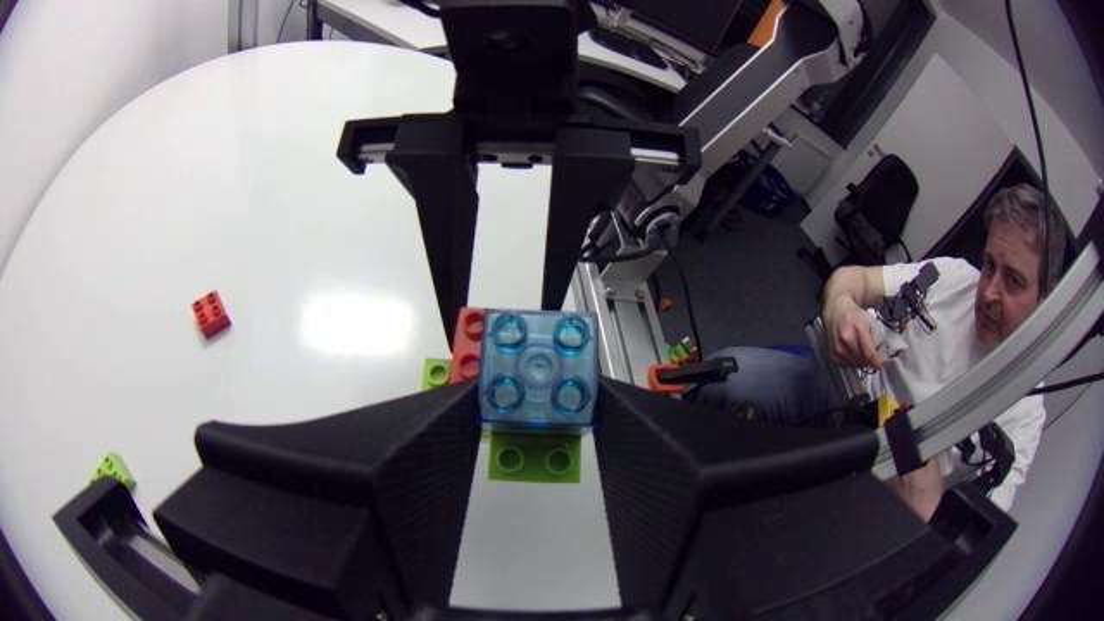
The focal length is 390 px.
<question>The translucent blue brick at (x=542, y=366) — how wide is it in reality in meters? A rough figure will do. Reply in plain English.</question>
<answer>I'd say 0.03 metres.</answer>
